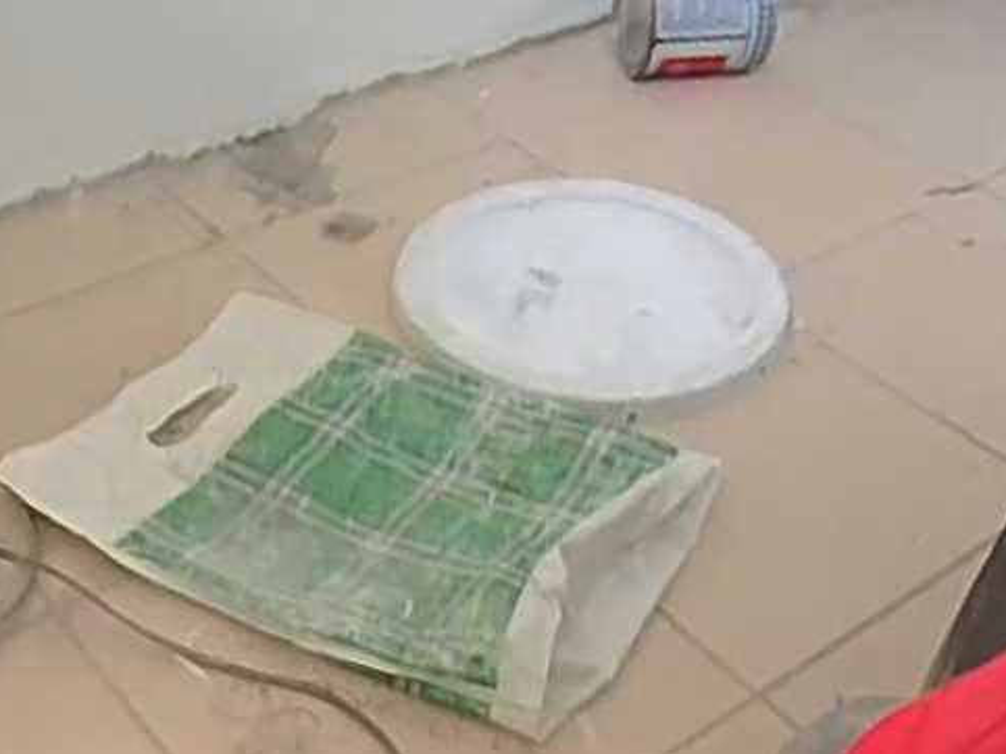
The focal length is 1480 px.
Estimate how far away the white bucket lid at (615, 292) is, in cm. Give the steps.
Edge pixels: (394, 262), (791, 317)
Actual span ≈ 31.6 cm
Span in pixels = sqrt((791 - 394)^2 + (317 - 262)^2) = 401 px
Distance from the camera = focal length * actual span / span in pixels = 1480 * 31.6 / 401 = 116.6 cm
